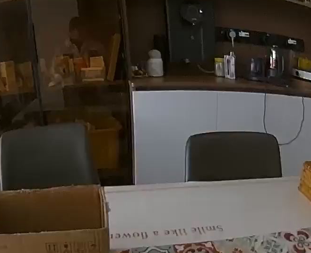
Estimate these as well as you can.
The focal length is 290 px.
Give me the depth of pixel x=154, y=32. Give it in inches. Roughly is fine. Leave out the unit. 63
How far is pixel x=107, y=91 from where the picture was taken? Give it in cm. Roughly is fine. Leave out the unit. 140
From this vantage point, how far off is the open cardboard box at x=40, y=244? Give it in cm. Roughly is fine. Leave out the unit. 37
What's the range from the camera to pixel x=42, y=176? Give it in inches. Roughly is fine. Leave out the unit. 42
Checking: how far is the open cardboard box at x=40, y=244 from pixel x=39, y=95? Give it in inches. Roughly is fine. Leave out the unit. 41
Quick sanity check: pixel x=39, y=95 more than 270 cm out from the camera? Nope.
